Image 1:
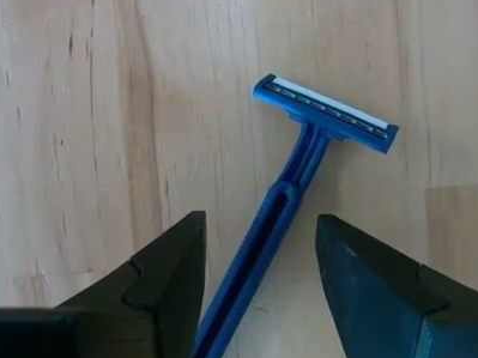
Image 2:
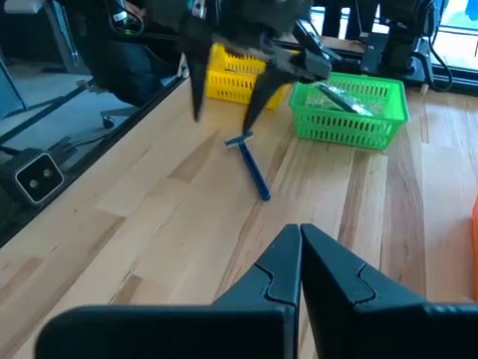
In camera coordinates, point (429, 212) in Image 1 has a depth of 12.5cm.
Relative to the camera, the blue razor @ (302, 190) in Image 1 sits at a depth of 11.8cm.
